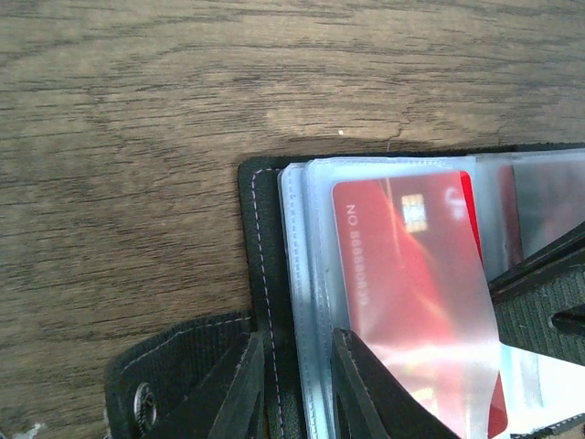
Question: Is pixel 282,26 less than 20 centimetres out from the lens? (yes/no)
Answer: Yes.

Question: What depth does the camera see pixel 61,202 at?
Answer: 8.7 centimetres.

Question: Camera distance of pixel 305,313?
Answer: 9.7 centimetres.

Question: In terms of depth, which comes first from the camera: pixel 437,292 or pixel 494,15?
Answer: Pixel 437,292.

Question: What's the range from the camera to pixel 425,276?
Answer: 10.5 centimetres.

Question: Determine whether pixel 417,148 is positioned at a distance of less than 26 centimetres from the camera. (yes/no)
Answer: Yes.

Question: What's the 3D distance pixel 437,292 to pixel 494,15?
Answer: 11.3 centimetres.

